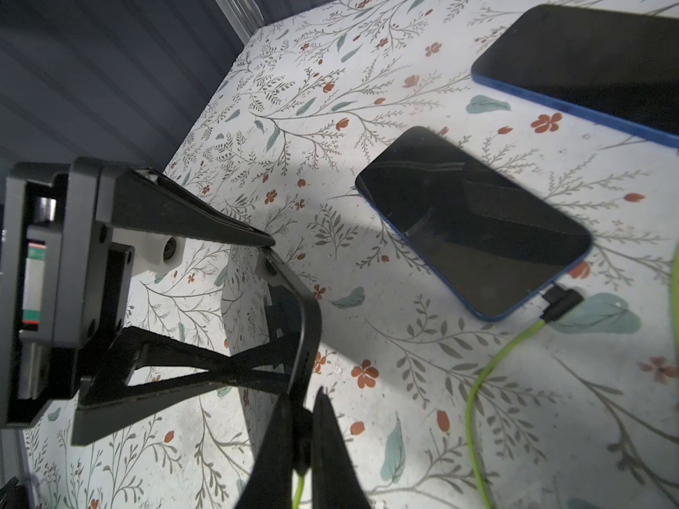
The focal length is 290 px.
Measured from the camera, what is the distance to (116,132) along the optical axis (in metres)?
0.441

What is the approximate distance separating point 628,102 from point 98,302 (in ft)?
0.985

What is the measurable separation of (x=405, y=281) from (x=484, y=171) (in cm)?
8.9

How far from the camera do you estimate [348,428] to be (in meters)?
0.178

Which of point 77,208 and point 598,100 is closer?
point 77,208

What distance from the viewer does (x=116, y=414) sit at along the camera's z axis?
11.7cm

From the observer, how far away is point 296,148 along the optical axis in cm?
32.5

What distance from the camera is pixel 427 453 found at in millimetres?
159

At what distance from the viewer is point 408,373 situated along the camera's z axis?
0.589ft

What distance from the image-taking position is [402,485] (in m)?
0.157

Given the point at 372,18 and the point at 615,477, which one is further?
the point at 372,18

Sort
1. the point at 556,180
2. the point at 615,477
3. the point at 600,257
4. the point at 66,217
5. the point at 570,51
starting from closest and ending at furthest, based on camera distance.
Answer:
the point at 66,217 → the point at 615,477 → the point at 600,257 → the point at 556,180 → the point at 570,51

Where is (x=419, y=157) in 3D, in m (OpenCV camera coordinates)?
(0.062, -0.072, 0.236)

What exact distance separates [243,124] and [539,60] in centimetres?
34.2

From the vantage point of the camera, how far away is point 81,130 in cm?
40.3

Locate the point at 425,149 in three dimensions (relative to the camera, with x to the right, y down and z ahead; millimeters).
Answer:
(67, -78, 236)

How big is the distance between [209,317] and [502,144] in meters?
0.280

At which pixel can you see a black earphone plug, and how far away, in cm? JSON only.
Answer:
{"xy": [302, 440], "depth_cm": 7.7}
